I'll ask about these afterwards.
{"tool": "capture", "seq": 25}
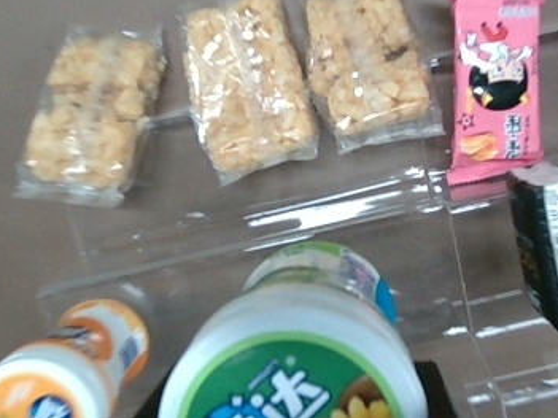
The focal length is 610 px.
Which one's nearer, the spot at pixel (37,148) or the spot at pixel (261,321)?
the spot at pixel (261,321)
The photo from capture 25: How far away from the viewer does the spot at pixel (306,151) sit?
36.0 cm
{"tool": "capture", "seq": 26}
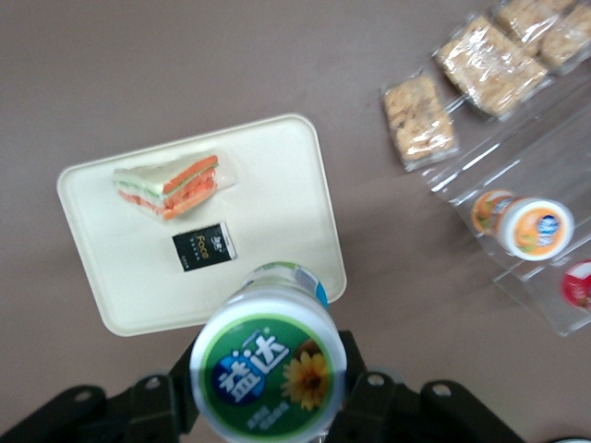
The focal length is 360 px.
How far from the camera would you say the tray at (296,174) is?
48.3 cm
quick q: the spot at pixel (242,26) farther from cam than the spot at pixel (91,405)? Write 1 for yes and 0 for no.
1
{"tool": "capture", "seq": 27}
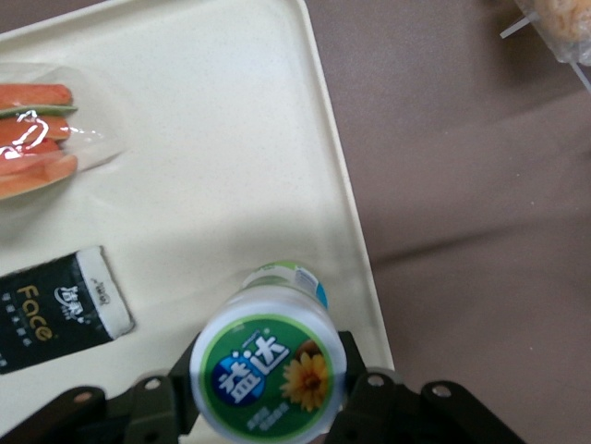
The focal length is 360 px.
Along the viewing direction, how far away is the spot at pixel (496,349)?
21.5 cm
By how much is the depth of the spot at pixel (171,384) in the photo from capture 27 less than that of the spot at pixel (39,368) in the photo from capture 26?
48.1 cm
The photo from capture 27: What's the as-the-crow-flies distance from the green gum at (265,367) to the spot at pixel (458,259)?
13.8 cm
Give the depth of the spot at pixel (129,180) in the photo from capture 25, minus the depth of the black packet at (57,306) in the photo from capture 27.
19.3 cm
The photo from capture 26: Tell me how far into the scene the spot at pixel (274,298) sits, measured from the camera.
12.3 cm
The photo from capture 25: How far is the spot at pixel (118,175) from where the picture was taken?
37.3 cm
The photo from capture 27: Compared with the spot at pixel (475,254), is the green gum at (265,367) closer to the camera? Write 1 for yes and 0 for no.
1
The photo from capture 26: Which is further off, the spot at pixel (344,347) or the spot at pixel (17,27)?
the spot at pixel (17,27)
